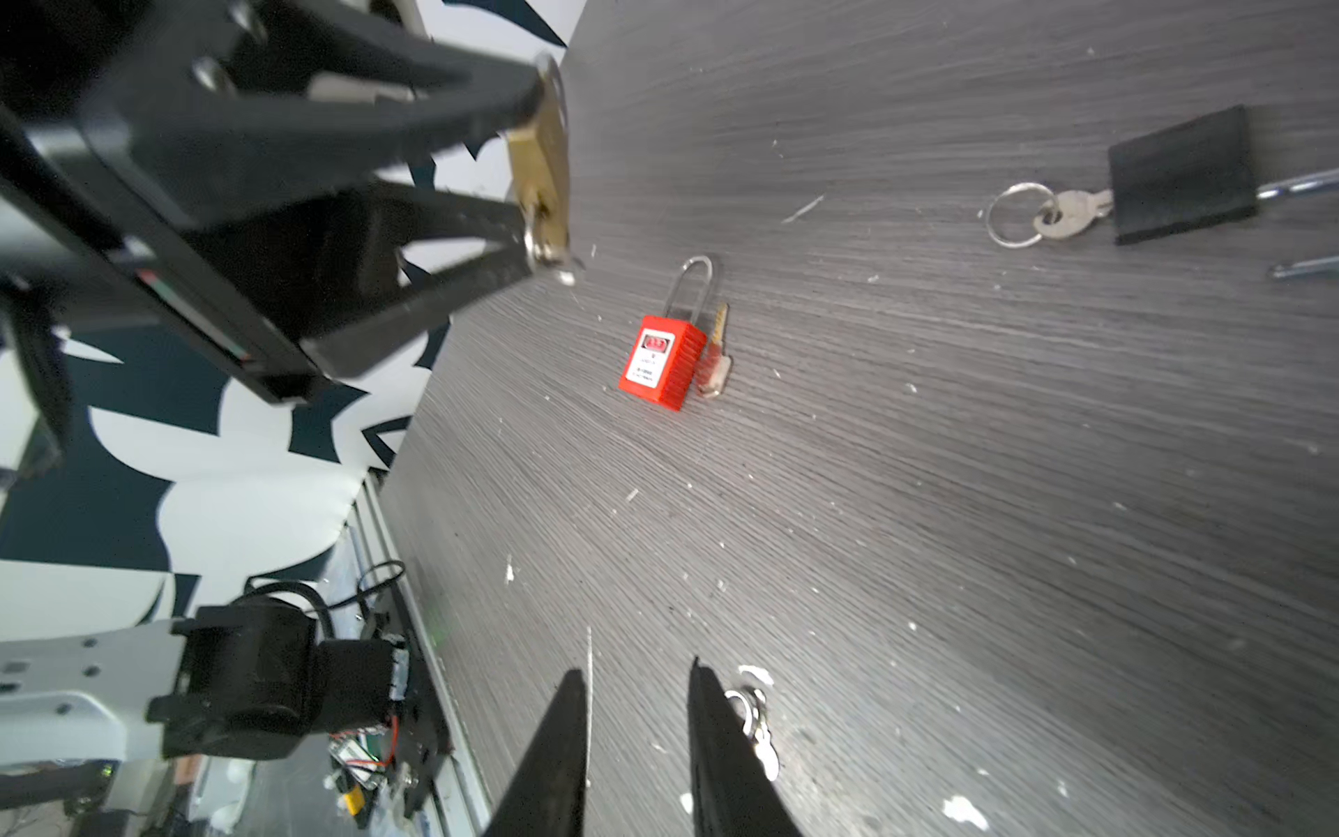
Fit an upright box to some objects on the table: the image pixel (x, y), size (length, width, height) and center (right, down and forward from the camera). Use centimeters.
1. red padlock: [660, 367], [8.0, 3.5, 2.1], [0.5, -4.6, 27.7] cm

